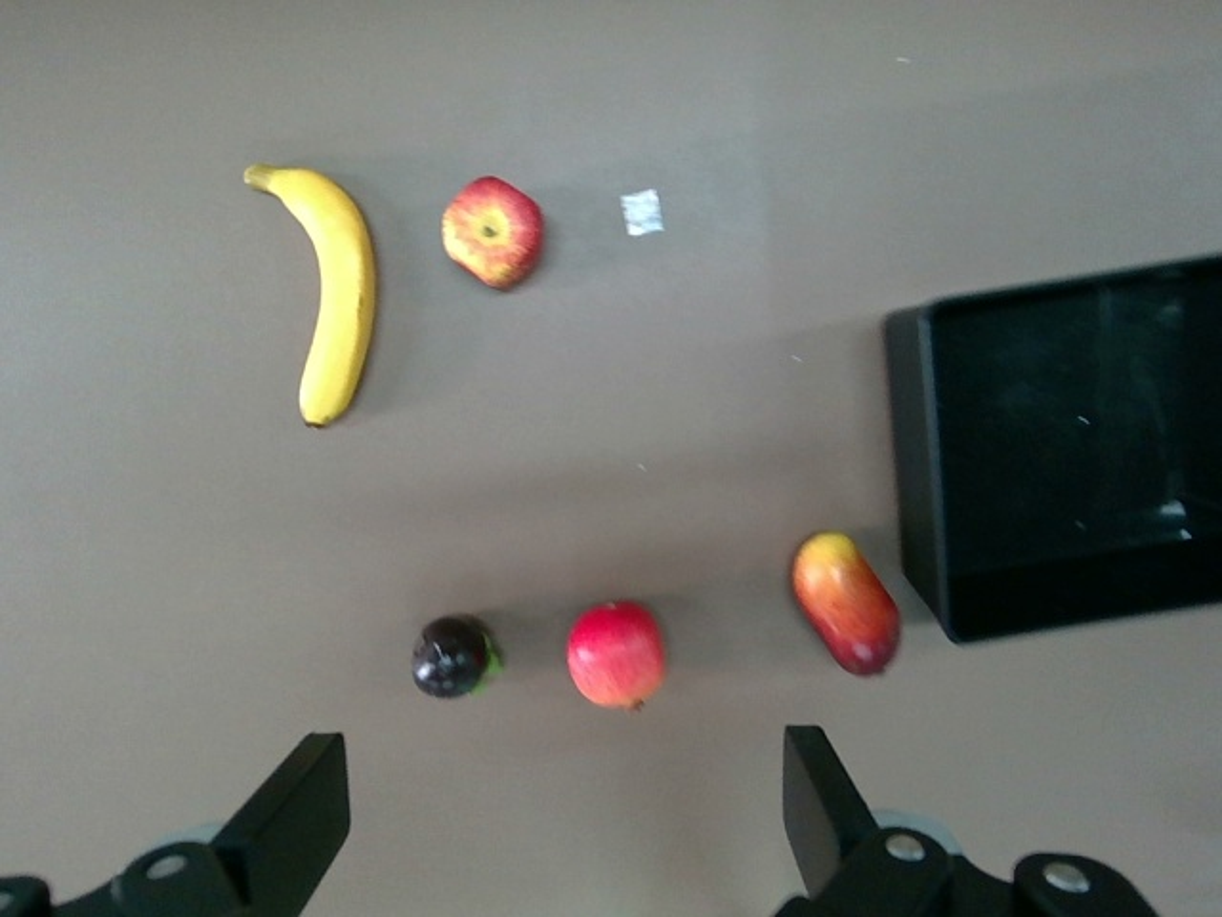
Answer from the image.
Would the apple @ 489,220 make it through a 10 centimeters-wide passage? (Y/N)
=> Y
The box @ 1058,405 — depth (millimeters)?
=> Looks like 578 millimeters.
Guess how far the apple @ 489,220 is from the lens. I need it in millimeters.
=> 491 millimeters.
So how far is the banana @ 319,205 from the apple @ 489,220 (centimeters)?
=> I get 13.0 centimeters.
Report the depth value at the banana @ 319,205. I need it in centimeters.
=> Looks like 51.9 centimeters.
